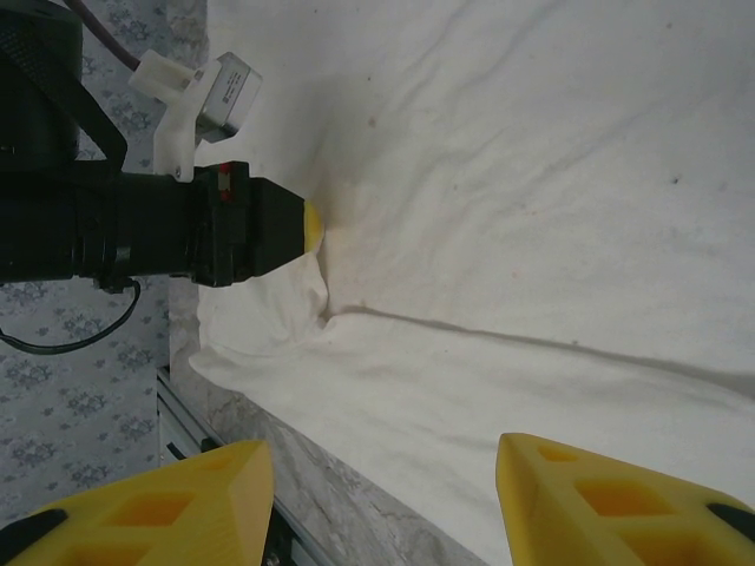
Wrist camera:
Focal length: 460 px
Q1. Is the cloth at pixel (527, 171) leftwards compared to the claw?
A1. no

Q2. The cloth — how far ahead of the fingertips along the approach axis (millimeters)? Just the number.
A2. 145

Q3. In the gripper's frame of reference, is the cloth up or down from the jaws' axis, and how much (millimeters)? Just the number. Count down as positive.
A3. -28

